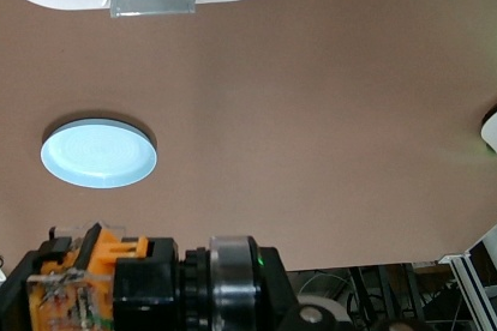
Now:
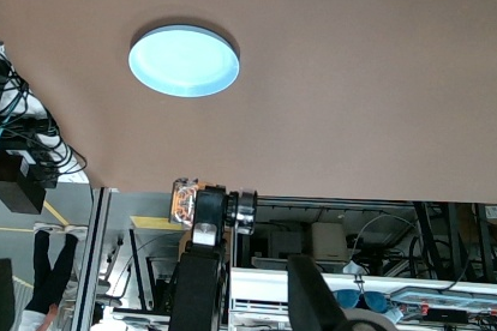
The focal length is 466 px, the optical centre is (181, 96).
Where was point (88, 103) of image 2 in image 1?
[0, 200]
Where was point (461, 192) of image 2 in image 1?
[384, 254]
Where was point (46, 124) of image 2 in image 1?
out of view
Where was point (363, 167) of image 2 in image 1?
[290, 240]
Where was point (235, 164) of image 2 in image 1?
hidden
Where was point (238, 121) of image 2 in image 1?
[161, 207]
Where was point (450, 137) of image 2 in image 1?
[367, 205]
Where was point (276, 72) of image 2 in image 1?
[195, 158]
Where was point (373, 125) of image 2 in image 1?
[295, 200]
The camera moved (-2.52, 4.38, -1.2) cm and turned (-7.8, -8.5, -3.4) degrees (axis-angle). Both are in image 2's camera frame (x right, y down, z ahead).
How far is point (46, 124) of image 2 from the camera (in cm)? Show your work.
Same point in image 1: out of view, so can't triangulate
Depth by eye ≈ 104.8 cm
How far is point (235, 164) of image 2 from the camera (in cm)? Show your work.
Same point in image 1: hidden, so can't triangulate
Depth by eye ≈ 113.2 cm
